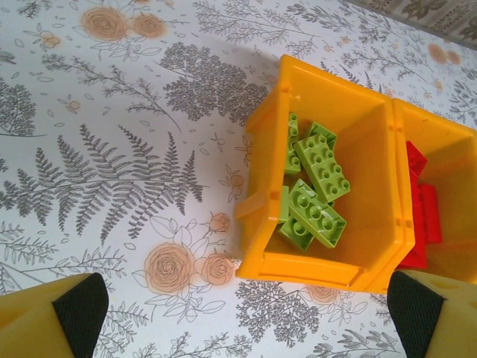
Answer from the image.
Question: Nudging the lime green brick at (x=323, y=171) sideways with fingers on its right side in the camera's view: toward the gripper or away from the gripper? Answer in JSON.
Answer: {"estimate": "toward the gripper"}

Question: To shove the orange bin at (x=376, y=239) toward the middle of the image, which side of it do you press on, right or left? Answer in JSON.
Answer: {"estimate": "right"}

